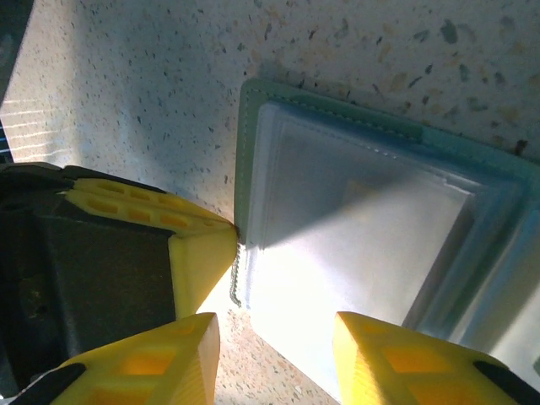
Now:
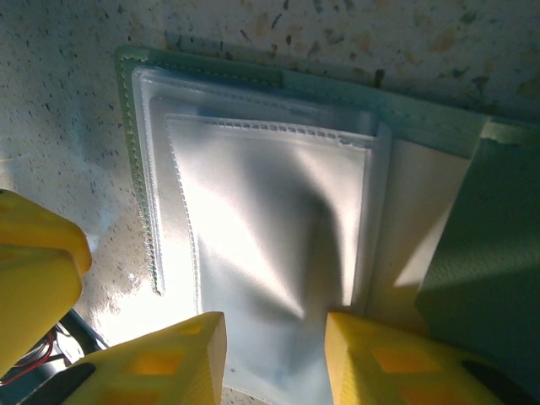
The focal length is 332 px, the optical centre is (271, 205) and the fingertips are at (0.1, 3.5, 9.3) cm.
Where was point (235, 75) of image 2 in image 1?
[369, 123]
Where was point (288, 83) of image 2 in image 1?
[427, 140]
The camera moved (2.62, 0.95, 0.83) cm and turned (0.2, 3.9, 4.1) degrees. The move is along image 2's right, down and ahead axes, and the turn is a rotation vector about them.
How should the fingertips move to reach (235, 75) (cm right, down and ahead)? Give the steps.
In image 1: (369, 123)
Lens distortion: small
Corrected for the turn = (369, 123) rotated by (-0.2, -3.9, -4.1) degrees = (339, 120)
Shift in x = 339 - 235 = 104 px
Pixels from centre = 339 - 271 = 68 px
Depth = (focal length * move right - pixels from centre * move ahead) / shift = (332 * 2.62 - 68 * 0.83) / 104 = (869.84 - 56.44) / 104 = 813.4 / 104 = 7.8 cm
Right of the camera = (x - centre x) * depth / focal length = (235 - 271) * 7.8 / 332 = -0.8 cm
Down from the camera = (y - centre y) * depth / focal length = (75 - 205) * 7.8 / 332 = -3.1 cm
Offset = (right, down, depth) - fingertips = (-0.8, -3.1, 7.8) - (0.1, 3.5, 9.3) = (-0.9, -6.6, -1.5) cm
Between the fingers? no
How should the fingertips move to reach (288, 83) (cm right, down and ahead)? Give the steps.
In image 1: (427, 140)
Lens distortion: small
Corrected for the turn = (427, 140) rotated by (-0.2, -3.9, -4.1) degrees = (395, 133)
Shift in x = 395 - 288 = 107 px
Pixels from centre = 395 - 271 = 124 px
Depth = (focal length * move right - pixels from centre * move ahead) / shift = (332 * 2.62 - 124 * 0.83) / 107 = (869.84 - 102.92) / 107 = 766.92 / 107 = 7.2 cm
Right of the camera = (x - centre x) * depth / focal length = (288 - 271) * 7.2 / 332 = 0.4 cm
Down from the camera = (y - centre y) * depth / focal length = (83 - 205) * 7.2 / 332 = -2.6 cm
Offset = (right, down, depth) - fingertips = (0.4, -2.6, 7.2) - (0.1, 3.5, 9.3) = (0.3, -6.1, -2.1) cm
Between the fingers? no
